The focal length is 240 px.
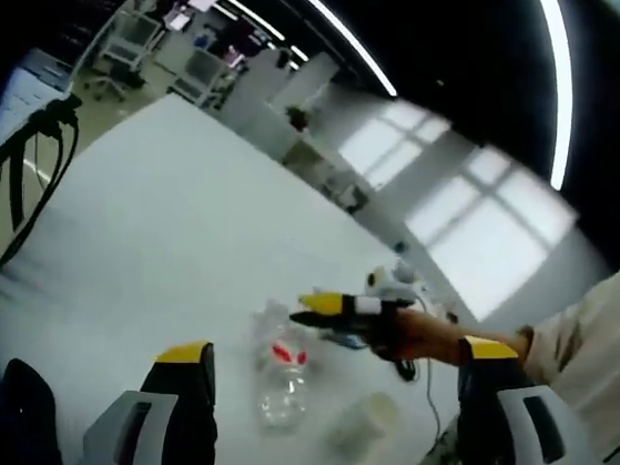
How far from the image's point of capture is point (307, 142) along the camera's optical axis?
3.227 metres

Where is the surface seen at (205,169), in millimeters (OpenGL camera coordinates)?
(-257, 156, -525)

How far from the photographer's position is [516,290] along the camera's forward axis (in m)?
1.694

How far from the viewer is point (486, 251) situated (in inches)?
82.27

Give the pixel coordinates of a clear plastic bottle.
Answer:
(282, 369)

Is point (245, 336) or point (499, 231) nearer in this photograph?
point (245, 336)

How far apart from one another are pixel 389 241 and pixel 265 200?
1.643 meters

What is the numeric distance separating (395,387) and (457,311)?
7.293 feet

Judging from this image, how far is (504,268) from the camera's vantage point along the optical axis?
1878mm

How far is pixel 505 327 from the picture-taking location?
1.637 meters

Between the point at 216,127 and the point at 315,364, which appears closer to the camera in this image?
the point at 315,364

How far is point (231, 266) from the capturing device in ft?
1.199

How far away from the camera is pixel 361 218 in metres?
2.080

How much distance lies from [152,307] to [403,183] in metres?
3.461

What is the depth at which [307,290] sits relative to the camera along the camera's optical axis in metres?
0.486

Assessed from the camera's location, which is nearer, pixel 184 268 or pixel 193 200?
pixel 184 268

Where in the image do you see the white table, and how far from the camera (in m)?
(163, 226), 0.308 m

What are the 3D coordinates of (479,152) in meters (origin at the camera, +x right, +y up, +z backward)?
(2.304, 1.152, -2.507)

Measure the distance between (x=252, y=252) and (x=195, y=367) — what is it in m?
0.367
